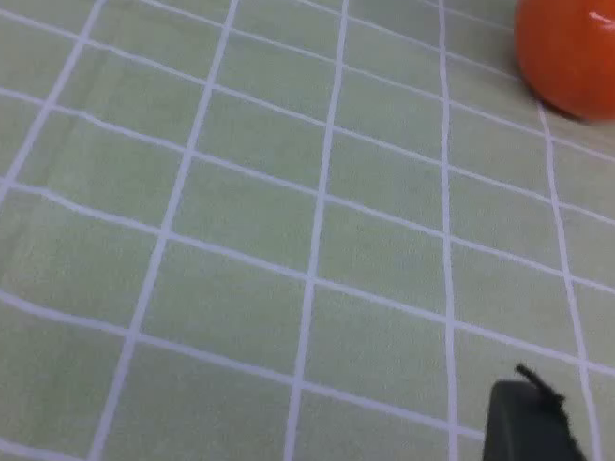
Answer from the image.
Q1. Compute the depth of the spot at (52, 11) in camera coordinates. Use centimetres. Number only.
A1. 29.0

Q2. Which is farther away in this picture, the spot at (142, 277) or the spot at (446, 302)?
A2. spot at (446, 302)

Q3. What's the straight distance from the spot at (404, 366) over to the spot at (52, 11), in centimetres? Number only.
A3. 16.9

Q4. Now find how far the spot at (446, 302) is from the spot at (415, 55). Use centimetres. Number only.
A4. 13.0

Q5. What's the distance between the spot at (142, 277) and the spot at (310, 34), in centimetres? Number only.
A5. 14.8

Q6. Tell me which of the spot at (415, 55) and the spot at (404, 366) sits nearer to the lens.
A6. spot at (404, 366)

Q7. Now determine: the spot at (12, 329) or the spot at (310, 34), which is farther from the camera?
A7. spot at (310, 34)

